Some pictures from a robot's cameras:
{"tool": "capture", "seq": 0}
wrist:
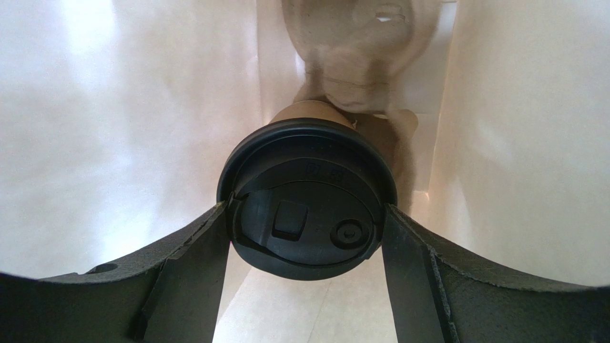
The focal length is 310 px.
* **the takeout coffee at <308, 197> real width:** 7.8 cm.
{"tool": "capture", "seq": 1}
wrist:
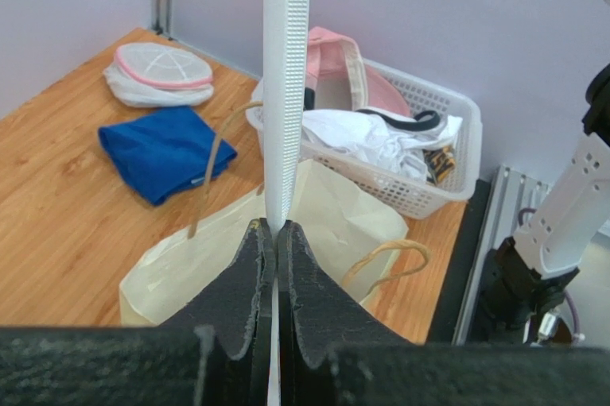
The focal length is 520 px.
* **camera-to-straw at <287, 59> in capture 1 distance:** 12.6 cm.
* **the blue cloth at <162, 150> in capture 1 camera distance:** 77.1 cm.
